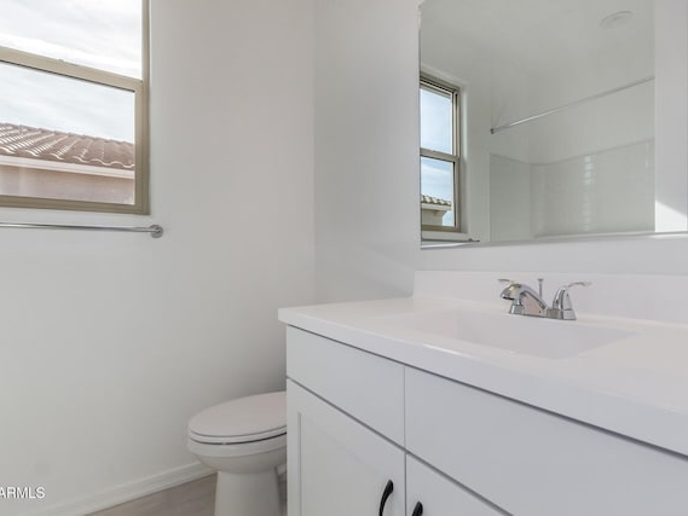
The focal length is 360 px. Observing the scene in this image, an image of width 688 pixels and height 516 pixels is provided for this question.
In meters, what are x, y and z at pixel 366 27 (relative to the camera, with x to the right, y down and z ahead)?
(0.10, -1.02, 1.57)

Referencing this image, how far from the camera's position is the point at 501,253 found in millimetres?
1046

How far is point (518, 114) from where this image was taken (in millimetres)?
1029

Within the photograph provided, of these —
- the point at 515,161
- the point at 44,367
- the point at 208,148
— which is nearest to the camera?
the point at 515,161

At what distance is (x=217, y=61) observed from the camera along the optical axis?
1.68m

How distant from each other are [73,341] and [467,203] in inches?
60.6

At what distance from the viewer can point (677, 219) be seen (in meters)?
0.72

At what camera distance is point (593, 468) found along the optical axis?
14.7 inches

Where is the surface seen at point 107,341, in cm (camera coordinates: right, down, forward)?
(-95, 33, 143)

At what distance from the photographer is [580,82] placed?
889mm

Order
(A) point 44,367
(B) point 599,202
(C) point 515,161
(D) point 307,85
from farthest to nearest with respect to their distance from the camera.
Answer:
(D) point 307,85, (A) point 44,367, (C) point 515,161, (B) point 599,202

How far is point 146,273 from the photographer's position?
59.4 inches

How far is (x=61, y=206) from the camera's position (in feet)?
4.50

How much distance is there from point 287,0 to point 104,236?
1499 millimetres

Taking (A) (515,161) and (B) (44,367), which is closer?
(A) (515,161)

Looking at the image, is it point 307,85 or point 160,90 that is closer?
point 160,90

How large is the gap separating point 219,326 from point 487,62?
1500 mm

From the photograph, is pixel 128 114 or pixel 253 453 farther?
pixel 128 114

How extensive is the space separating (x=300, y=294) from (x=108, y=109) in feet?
3.90

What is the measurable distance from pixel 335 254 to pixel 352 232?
7.2 inches

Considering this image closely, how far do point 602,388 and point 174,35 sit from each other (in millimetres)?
1929

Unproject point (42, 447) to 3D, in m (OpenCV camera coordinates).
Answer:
(-1.11, 0.70, 1.32)

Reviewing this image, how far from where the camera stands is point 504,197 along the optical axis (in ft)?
3.47
